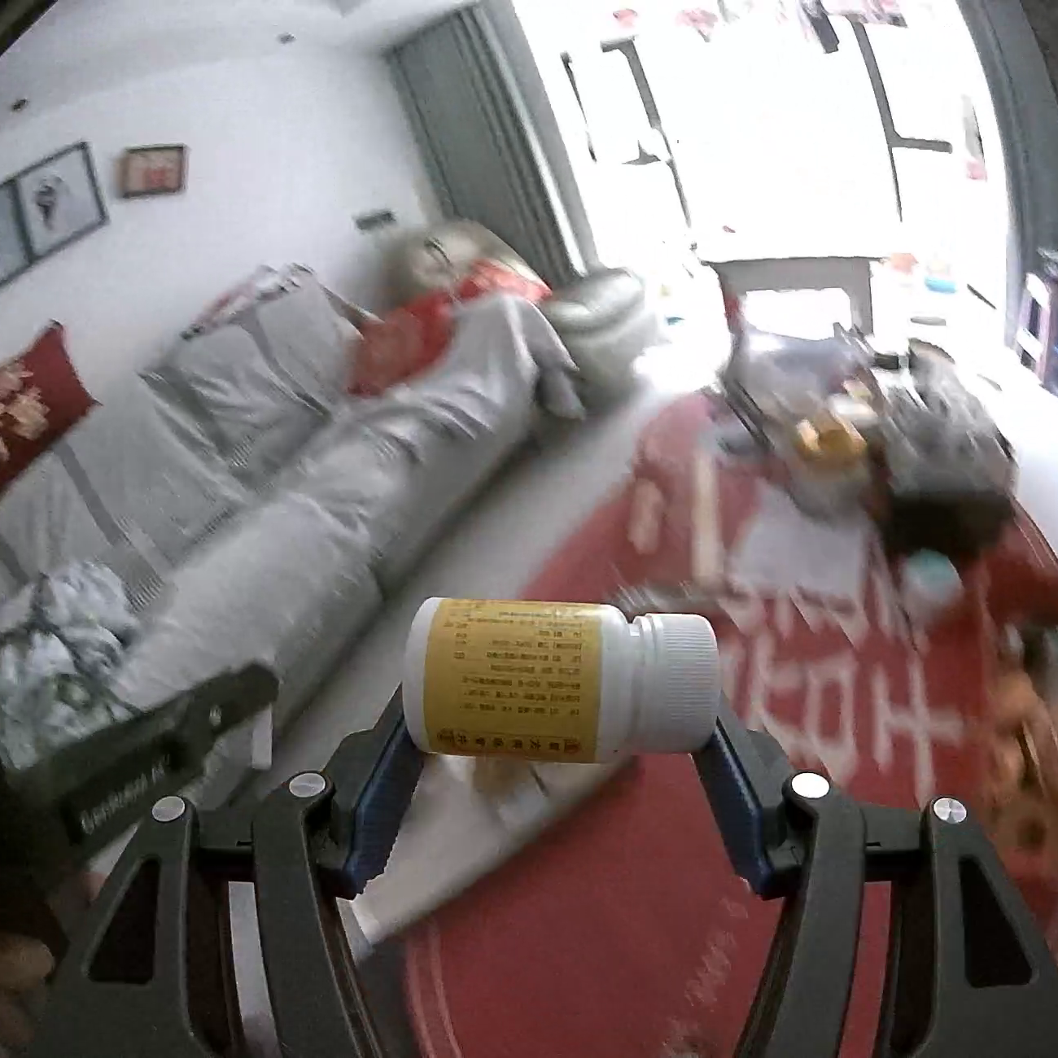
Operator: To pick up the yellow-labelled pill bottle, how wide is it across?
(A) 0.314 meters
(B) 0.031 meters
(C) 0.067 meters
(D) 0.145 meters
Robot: B
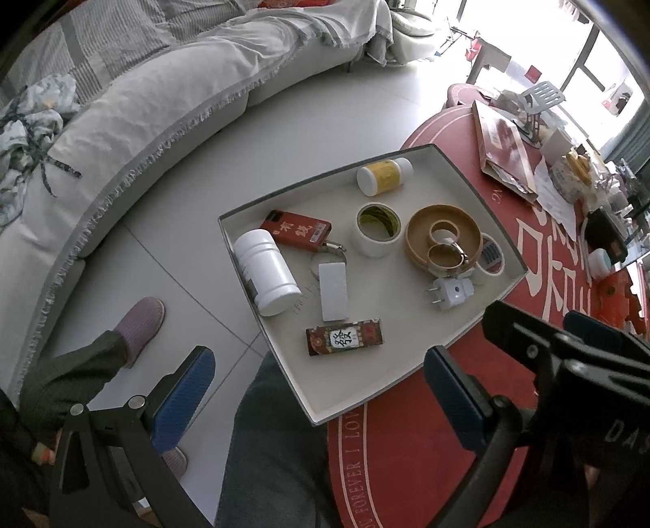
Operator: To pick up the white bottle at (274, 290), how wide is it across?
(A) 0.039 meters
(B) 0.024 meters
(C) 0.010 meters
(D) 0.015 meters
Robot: A
